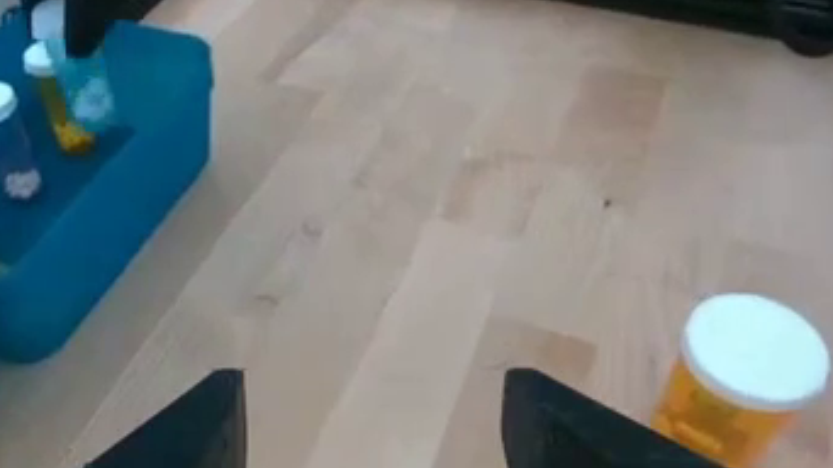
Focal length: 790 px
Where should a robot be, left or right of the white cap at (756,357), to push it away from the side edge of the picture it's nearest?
right
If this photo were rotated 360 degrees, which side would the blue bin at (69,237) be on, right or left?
left
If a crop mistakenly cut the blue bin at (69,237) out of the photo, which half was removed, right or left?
left
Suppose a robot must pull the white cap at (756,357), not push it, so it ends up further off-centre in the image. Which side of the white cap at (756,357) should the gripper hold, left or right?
right
